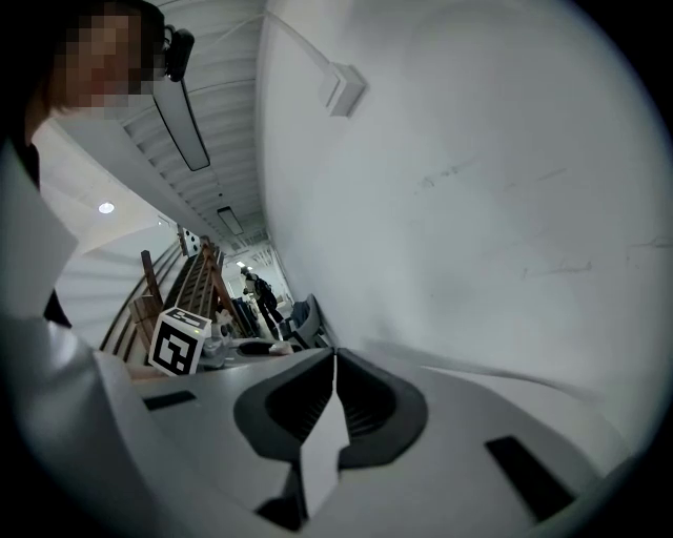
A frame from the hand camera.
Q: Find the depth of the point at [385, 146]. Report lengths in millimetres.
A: 234 mm
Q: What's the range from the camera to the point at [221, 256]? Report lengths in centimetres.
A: 320.7 cm
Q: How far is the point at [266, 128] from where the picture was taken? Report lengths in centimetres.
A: 80.9 cm
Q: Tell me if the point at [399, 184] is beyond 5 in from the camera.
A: yes
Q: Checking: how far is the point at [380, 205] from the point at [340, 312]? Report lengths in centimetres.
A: 64.3 cm
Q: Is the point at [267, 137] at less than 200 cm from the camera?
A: yes
